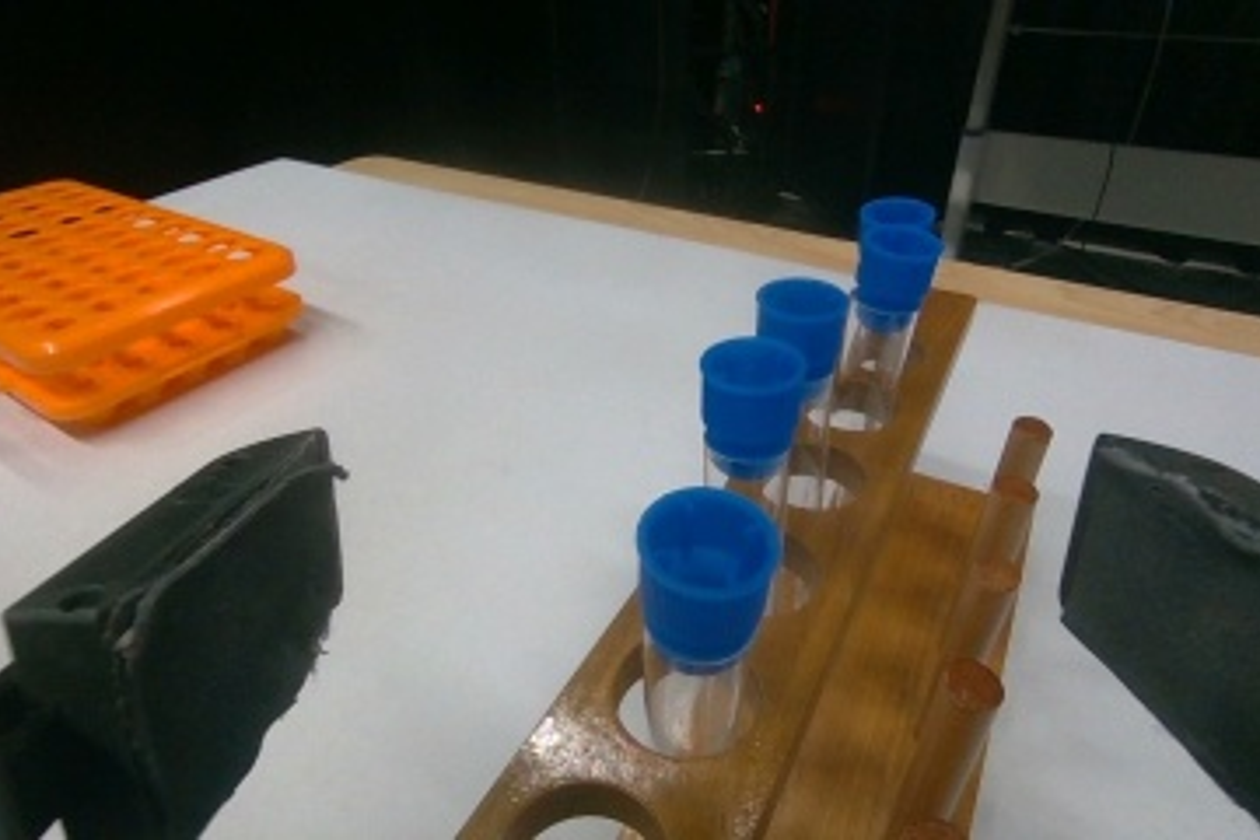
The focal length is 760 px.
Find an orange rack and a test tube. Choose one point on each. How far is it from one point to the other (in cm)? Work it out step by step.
Orange rack: at (89, 295), depth ≈ 34.3 cm
Test tube: at (708, 533), depth ≈ 10.5 cm
Gap in the image plane ≈ 26.4 cm
Depth gap = 34.3 - 10.5 = 23.8 cm
Total distance = √(gap in the image plane² + depth gap²) = √(26.4² + 23.8²) = 35.5 cm
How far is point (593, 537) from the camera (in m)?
0.267
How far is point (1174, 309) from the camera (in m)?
0.434
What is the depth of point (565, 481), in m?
0.293
